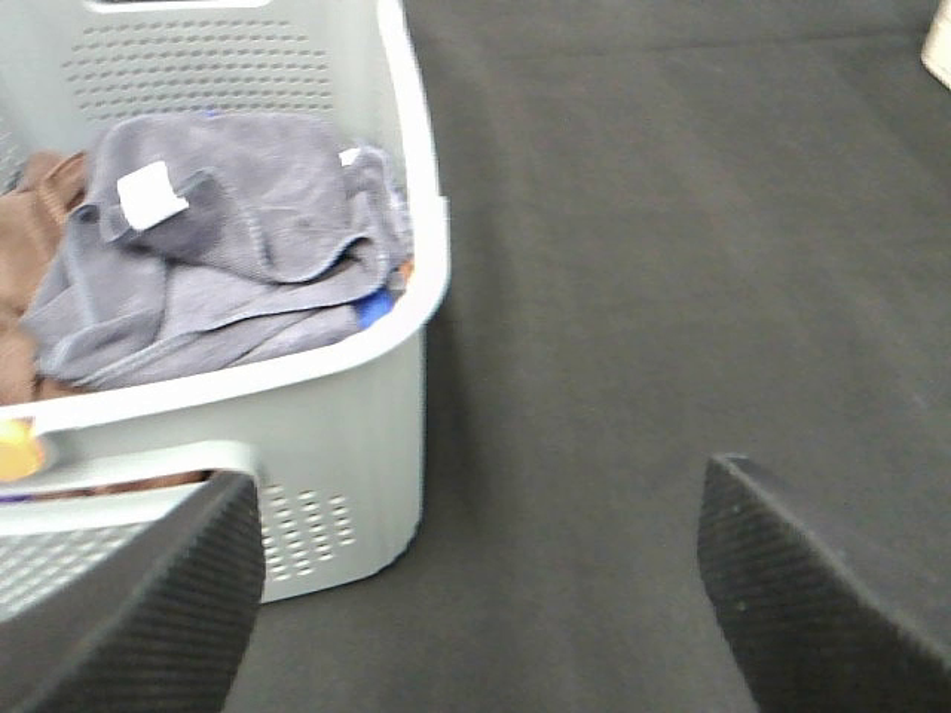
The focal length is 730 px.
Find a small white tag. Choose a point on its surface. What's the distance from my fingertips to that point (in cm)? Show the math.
Where the fingertips would meet: at (472, 517), depth ≈ 12.1 cm
Small white tag: at (150, 201), depth ≈ 37.4 cm
Forward = object depth − fingertip depth = 37.4 − 12.1 = 25.3 cm
Right of the fingertips ≈ -16.3 cm
Down from the fingertips ≈ -9.4 cm
Distance = √(forward² + right² + down²) = √(25.3² + (-16.3)² + (-9.4)²) = 31.5 cm
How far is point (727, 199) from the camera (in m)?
0.569
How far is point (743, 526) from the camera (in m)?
0.103
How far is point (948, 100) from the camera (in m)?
0.675
